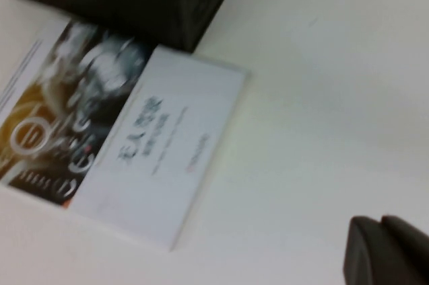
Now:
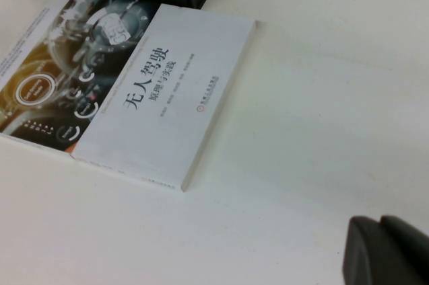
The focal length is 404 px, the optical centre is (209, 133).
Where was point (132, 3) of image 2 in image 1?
[127, 43]
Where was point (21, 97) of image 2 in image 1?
[16, 143]
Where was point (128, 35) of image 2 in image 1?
[123, 81]
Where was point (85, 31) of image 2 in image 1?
[79, 73]
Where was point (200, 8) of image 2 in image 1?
[194, 50]
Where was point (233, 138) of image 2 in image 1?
[221, 200]
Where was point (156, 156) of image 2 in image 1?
[148, 217]
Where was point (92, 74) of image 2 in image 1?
[87, 122]
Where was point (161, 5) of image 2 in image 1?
[158, 46]
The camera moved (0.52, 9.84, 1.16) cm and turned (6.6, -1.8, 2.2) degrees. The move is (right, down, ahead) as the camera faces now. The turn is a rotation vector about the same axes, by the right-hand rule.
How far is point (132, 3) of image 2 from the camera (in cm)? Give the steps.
In image 1: (127, 43)
Lens distortion: small
Corrected for the turn = (127, 43) rotated by (-6.6, 1.8, -2.2) degrees = (139, 94)
Disparity in y = 94 - 3 = 91 px
Pixels from centre = 94 - 133 = -39 px
Depth = (focal length * move down - pixels from centre * move ahead) / disparity = (404 * 9.84 - (-39) * 1.16) / 91 = (3975.36 - (-45.24)) / 91 = 4020.6 / 91 = 44.2 cm
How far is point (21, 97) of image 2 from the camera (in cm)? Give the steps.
In image 1: (16, 143)
Lens distortion: small
Corrected for the turn = (16, 143) rotated by (-6.6, 1.8, -2.2) degrees = (31, 197)
Disparity in y = 197 - 97 = 100 px
Pixels from centre = 197 - 133 = 64 px
Depth = (focal length * move down - pixels from centre * move ahead) / disparity = (404 * 9.84 - 64 * 1.16) / 100 = (3975.36 - 74.24) / 100 = 3901.12 / 100 = 39.0 cm
